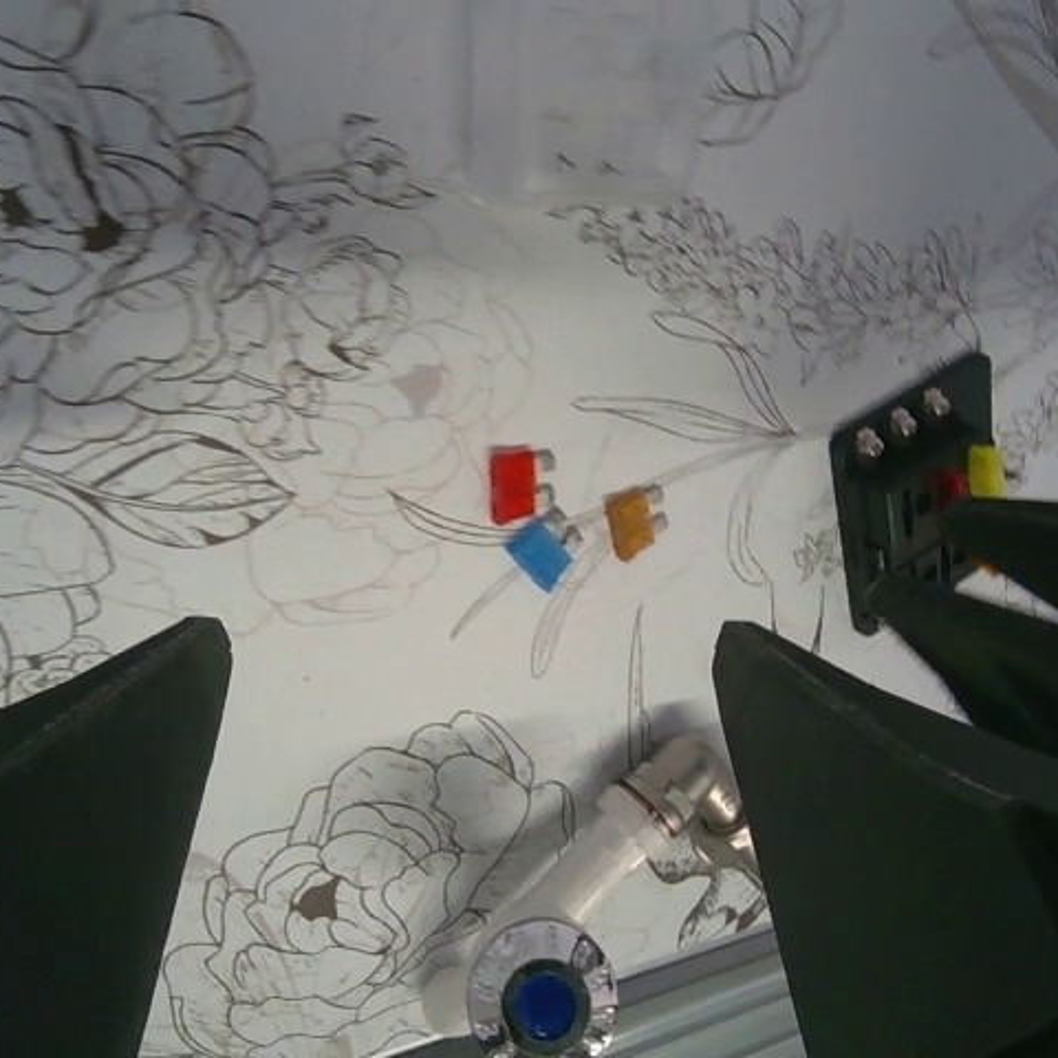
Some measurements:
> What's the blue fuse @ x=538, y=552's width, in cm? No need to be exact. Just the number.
2
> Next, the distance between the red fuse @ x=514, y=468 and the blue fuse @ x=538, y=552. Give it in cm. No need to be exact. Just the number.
3
